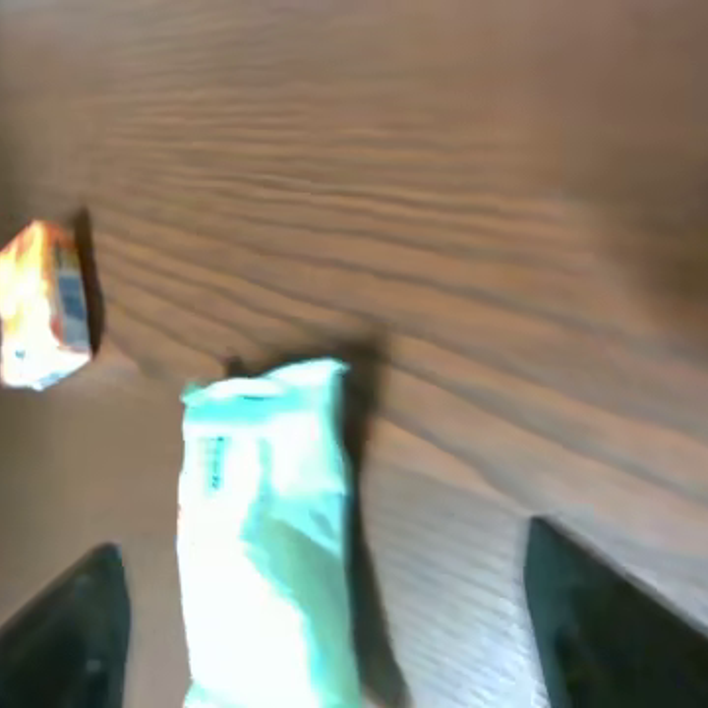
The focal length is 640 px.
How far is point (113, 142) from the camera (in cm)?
33.1
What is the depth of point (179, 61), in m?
0.301
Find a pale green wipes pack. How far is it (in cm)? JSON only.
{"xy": [264, 478], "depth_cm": 21.0}
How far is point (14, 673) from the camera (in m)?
0.062
